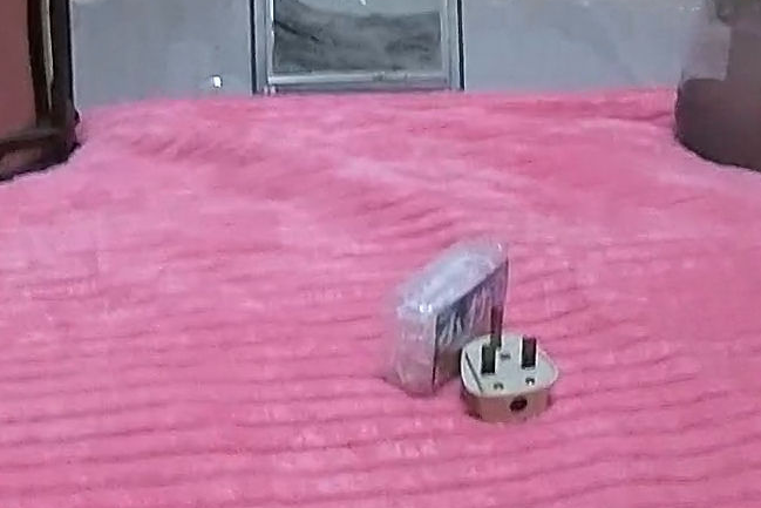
If the photo is rotated 180 degrees, on which side of the small wrapped card pack at (452, 317) does the dark jar at (745, 82) appear, right or left?
Left.
If a robot wrongly reported which side of the dark jar at (745, 82) the small wrapped card pack at (452, 317) is on, what did it report, right or left?
Right.
If the camera moved only as far as the small wrapped card pack at (452, 317) is away, would it still fall short of the dark jar at (745, 82)?
Yes.
If the two were slid sideways, each keeping its distance from the camera, until they overlapped in the picture, which of the white wall plug at (510, 381) or the dark jar at (745, 82) would be on top?
The white wall plug.
